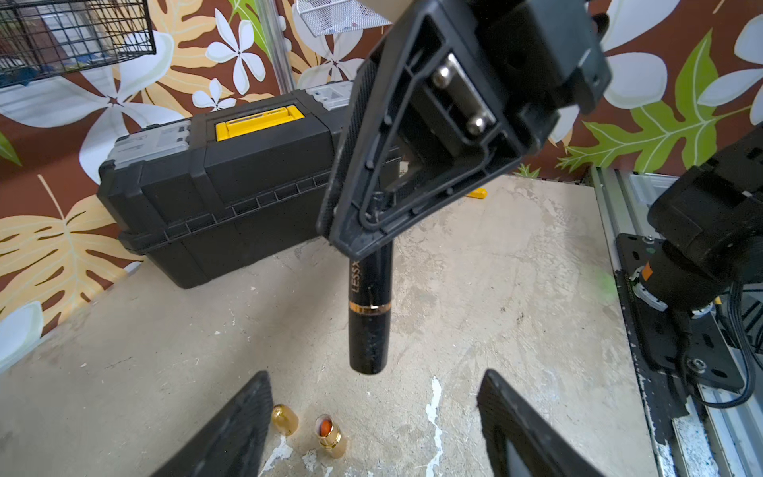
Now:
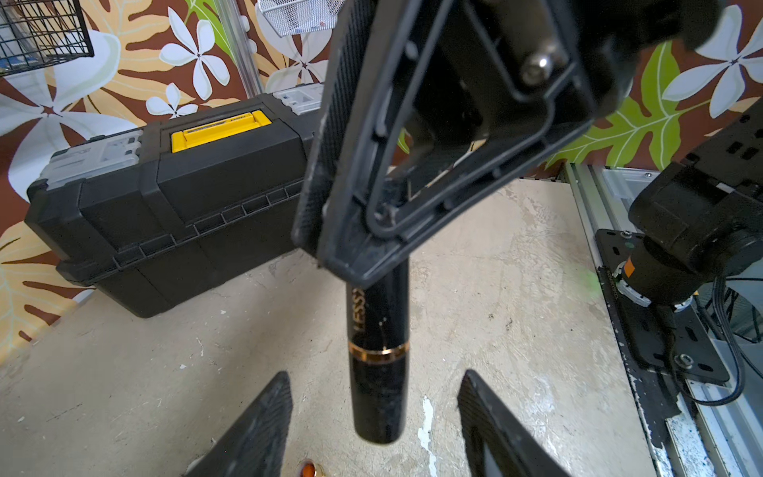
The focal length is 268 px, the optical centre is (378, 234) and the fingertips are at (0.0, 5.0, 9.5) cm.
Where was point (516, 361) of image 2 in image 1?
[524, 352]
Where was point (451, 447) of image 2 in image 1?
[456, 424]
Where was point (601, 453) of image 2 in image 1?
[603, 443]
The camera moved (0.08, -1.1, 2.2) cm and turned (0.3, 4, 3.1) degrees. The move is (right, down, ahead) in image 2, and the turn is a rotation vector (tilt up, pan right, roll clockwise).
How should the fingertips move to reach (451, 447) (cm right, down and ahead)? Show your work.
Match in image 1: (456, 424)
Lens distortion: small
With the camera's turn undone = (456, 424) rotated by (-0.3, -4, -3.1) degrees = (446, 419)
Shift in y = 419 - 447 = -28 px
Pixels from centre = 419 - 234 = 185 px
Depth = (focal length * move down - pixels from centre * move ahead) / shift = (268 * (-1.1) - 185 * 2.2) / (-28) = (-294.8 - 407) / (-28) = -701.8 / (-28) = 25.1 cm
Right of the camera ~ 6.8 cm
Down from the camera ~ 18.8 cm
From the fingertips = (right, down, depth) - fingertips = (6.8, 18.8, 25.1) - (0.0, 5.0, 9.5) = (6.8, 13.8, 15.6) cm
If I closed now, would that point be between the fingertips? no
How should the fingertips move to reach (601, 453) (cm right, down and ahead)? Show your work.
Match in image 1: (603, 443)
Lens distortion: small
With the camera's turn undone = (603, 443) rotated by (-0.3, -4, -3.1) degrees = (584, 422)
Shift in y = 422 - 453 = -31 px
Pixels from centre = 422 - 234 = 188 px
Depth = (focal length * move down - pixels from centre * move ahead) / shift = (268 * (-1.1) - 188 * 2.2) / (-31) = (-294.8 - 413.6) / (-31) = -708.4 / (-31) = 22.9 cm
Right of the camera ~ 19.1 cm
Down from the camera ~ 17.6 cm
From the fingertips = (right, down, depth) - fingertips = (19.1, 17.6, 22.9) - (0.0, 5.0, 9.5) = (19.1, 12.6, 13.4) cm
If I closed now, would that point be between the fingertips? no
